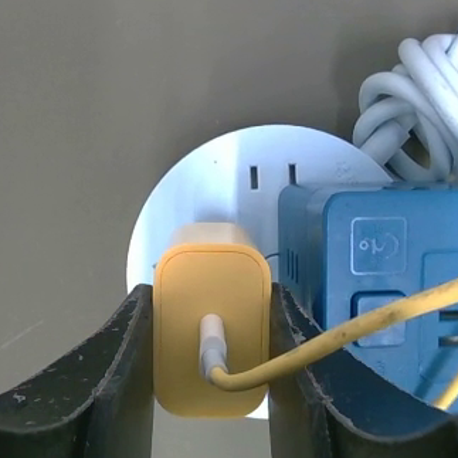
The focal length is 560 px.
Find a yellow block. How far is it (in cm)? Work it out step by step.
Position in the image: (211, 272)
Edges: (153, 320), (268, 320)
Span in pixels = 268 - 153 = 115 px
Physical span ≈ 2.6 cm
Depth = focal length · physical span / span in pixels = 560 · 2.6 / 115 = 12.7 cm
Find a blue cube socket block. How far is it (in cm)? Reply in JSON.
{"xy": [360, 246], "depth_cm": 12.9}
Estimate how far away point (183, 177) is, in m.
0.18
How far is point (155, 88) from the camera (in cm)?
20.8
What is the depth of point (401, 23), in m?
0.21
